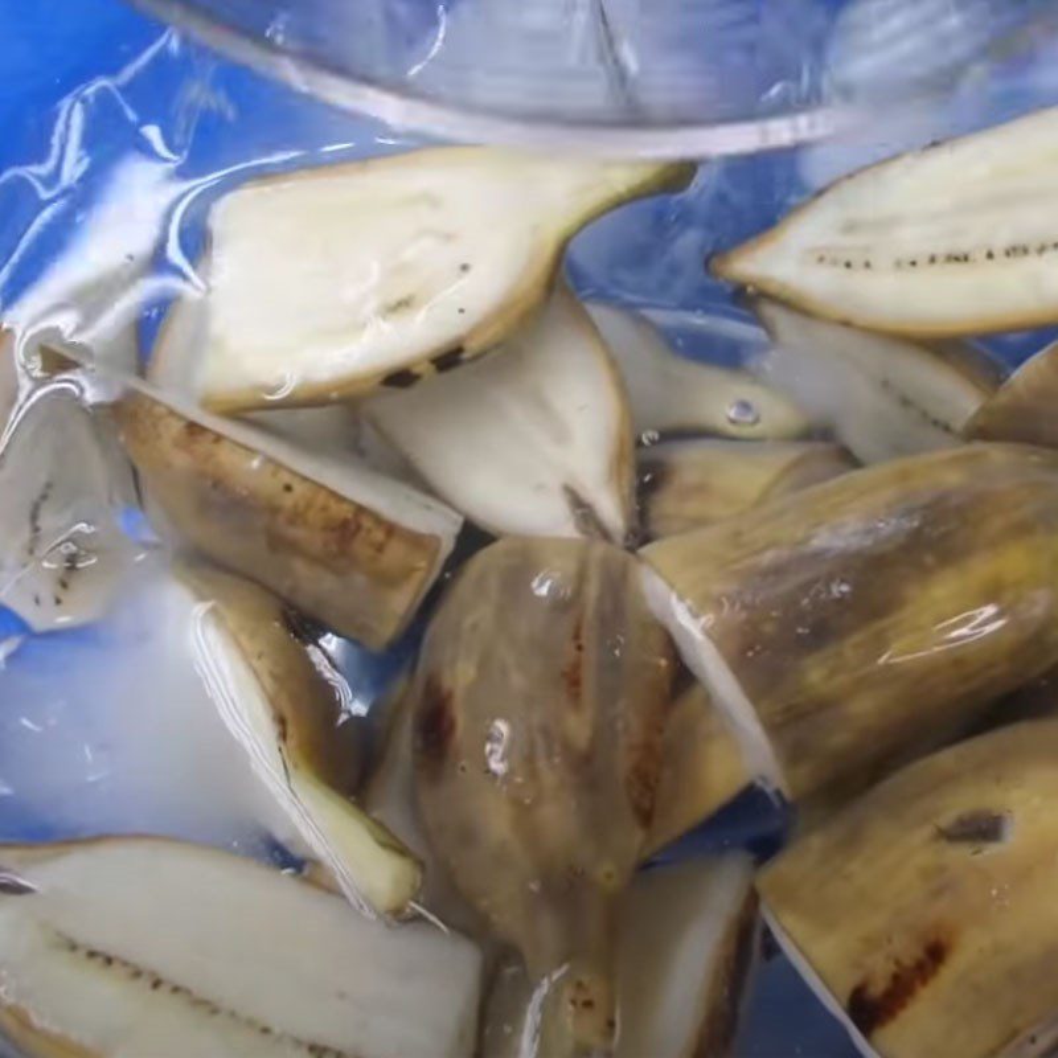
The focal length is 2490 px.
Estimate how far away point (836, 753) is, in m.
0.317
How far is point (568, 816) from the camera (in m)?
0.312
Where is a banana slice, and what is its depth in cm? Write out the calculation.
Position in the image: (385, 270)
Opposite edges: (155, 353), (691, 167)
Span in the image = √((691 − 155)² + (353 − 167)²) = 567 px
Real span ≈ 8.3 cm
Distance = focal length × real span / span in the image = 2490 × 8.3 / 567 = 36.4 cm
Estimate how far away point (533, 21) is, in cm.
43.3
